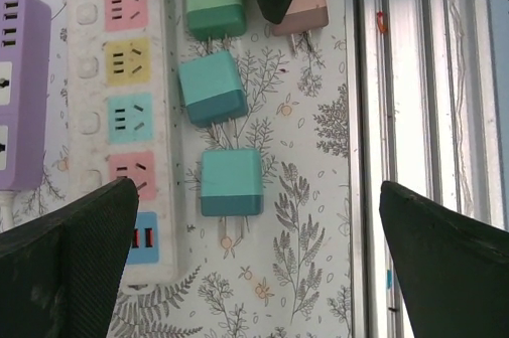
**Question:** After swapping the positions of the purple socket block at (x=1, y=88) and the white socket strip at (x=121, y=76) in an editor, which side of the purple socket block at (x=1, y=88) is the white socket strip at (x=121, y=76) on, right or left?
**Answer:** left

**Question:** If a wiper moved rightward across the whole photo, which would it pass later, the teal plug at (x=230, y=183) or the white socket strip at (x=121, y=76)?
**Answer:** the teal plug

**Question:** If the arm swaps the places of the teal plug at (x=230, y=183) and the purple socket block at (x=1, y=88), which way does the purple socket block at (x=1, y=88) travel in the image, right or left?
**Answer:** right

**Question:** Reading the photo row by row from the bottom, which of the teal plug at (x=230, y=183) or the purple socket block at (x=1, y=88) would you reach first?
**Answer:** the teal plug

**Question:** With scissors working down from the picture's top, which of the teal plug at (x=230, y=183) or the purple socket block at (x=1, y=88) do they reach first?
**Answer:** the purple socket block

